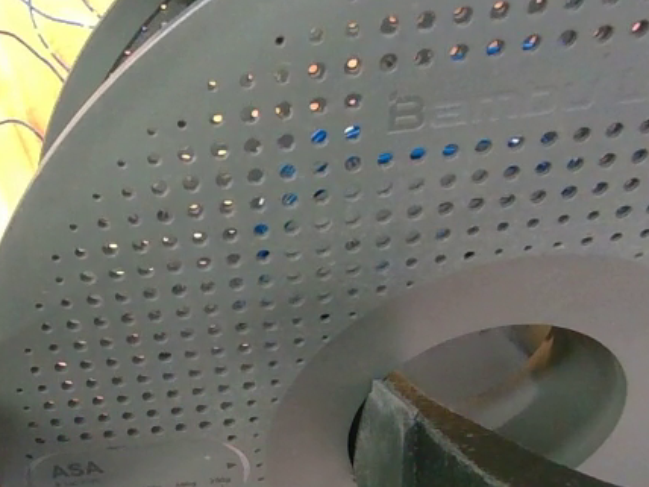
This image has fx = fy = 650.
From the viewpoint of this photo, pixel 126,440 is 0.11 metres away.
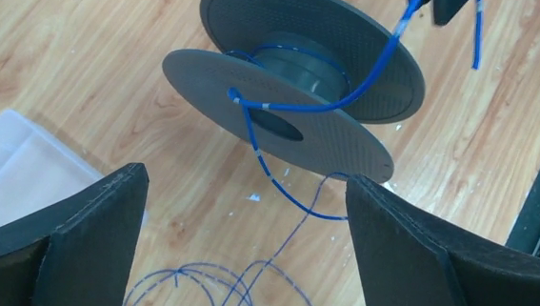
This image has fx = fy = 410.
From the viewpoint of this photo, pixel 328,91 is 0.31 metres away.
